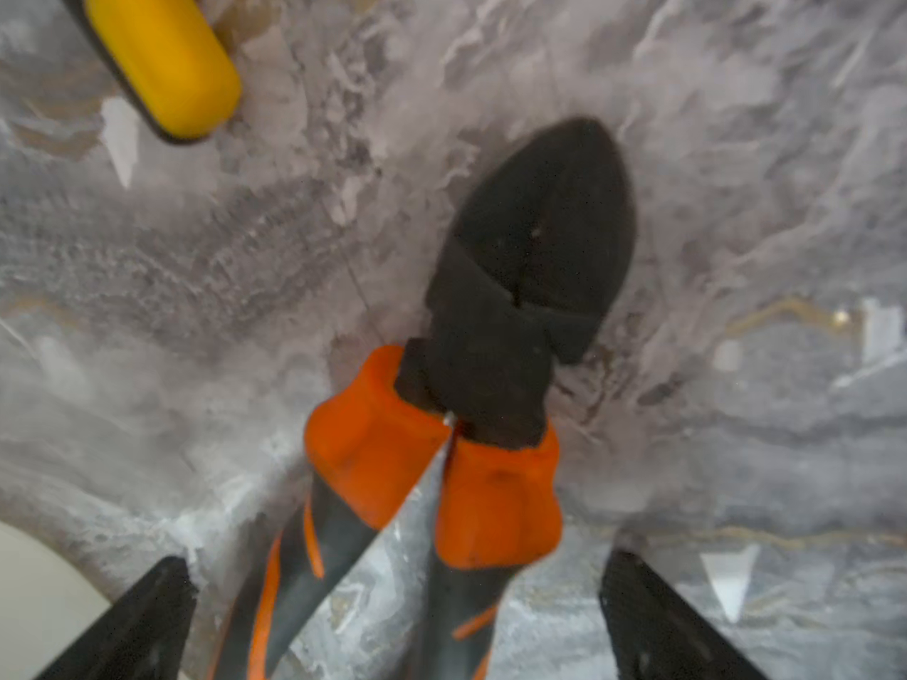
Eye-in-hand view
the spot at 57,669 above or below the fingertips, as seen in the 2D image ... Below
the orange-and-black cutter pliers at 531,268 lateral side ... Right
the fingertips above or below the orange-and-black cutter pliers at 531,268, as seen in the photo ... Below
